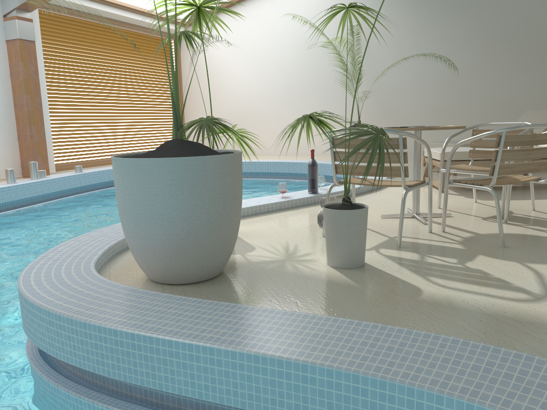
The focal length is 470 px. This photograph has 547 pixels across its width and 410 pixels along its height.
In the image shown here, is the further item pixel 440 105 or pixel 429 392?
pixel 440 105

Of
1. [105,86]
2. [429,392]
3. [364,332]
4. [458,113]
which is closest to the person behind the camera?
[429,392]

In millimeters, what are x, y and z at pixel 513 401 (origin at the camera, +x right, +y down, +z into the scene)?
(601, 494, 1188)

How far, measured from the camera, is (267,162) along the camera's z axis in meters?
8.79

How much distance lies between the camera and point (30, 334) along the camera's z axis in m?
2.06

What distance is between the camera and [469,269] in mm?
2480

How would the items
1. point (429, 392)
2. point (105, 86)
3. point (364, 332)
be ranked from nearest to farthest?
point (429, 392), point (364, 332), point (105, 86)

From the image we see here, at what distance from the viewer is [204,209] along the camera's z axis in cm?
222

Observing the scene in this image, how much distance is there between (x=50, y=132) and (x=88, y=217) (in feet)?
11.7

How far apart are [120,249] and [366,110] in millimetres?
8151

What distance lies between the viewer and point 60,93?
904 centimetres

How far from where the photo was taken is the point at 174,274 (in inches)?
91.0

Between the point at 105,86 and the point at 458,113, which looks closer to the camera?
the point at 458,113

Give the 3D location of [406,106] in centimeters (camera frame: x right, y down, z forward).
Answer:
(278, -205, 987)

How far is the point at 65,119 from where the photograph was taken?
918 cm

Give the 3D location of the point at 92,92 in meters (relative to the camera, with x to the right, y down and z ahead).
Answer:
(-3.74, -2.33, 9.78)

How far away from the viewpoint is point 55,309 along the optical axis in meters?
1.88

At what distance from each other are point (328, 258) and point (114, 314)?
3.97 ft

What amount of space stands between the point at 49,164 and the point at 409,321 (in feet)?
26.2

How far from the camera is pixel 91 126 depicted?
9794 mm

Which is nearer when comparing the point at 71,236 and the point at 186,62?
the point at 71,236

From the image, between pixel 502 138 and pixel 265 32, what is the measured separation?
899 centimetres

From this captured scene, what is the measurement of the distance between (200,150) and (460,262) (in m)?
1.53
